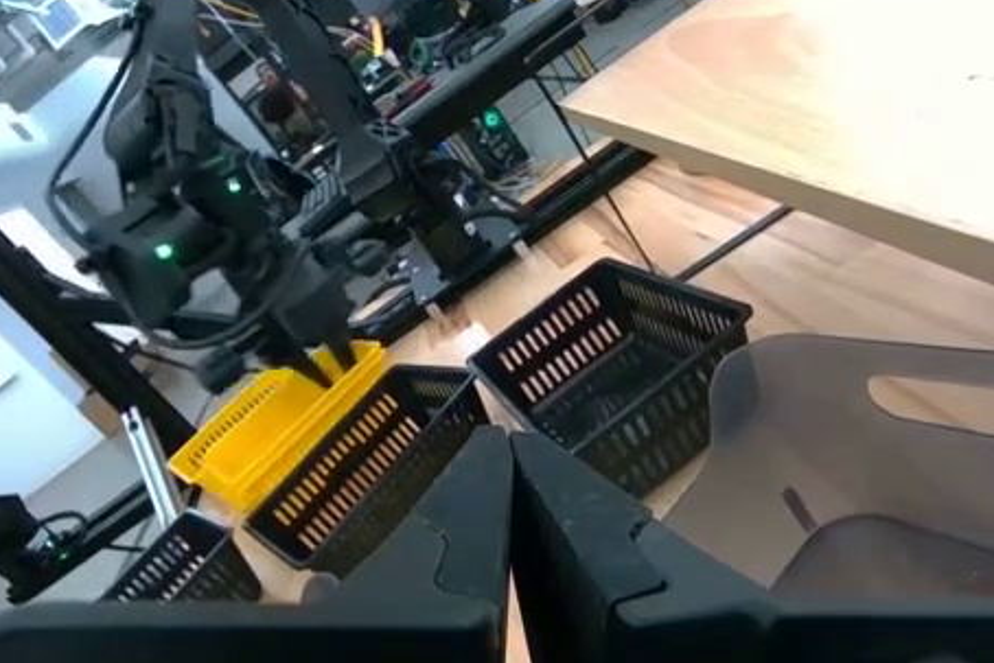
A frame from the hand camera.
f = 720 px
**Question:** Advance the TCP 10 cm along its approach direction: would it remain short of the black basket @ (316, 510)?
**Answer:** Yes

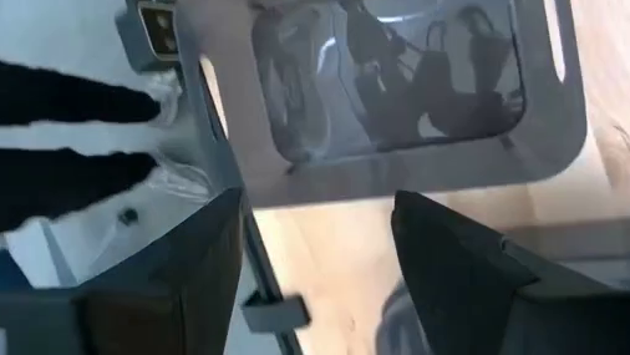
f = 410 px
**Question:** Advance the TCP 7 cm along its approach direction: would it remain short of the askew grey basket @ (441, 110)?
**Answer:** Yes

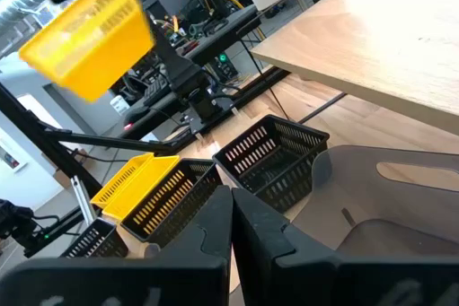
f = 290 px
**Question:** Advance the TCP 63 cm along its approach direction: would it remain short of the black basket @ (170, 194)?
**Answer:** No

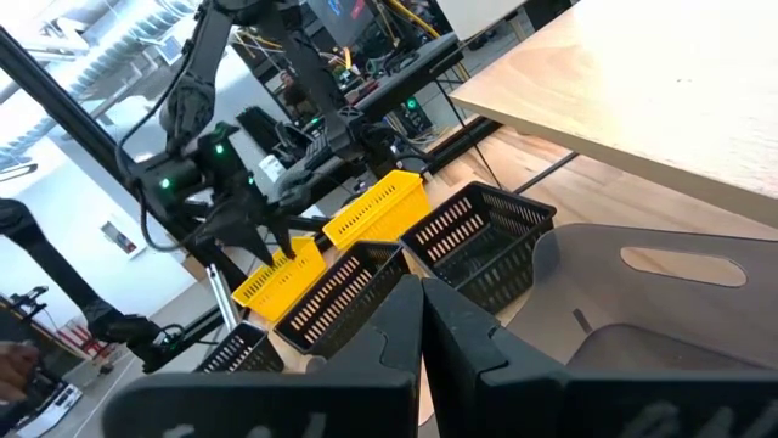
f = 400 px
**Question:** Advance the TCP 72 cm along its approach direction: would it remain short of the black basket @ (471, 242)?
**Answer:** No

